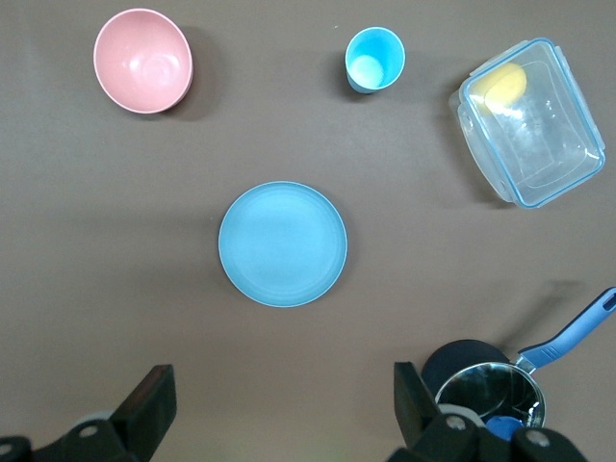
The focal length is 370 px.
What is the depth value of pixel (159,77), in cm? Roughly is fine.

55 cm

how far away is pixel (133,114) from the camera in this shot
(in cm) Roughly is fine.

57 cm

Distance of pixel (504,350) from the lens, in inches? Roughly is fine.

25 in

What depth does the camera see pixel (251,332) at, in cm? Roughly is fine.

63 cm

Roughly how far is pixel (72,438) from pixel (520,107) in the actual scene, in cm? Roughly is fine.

59 cm

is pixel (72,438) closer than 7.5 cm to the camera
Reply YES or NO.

NO

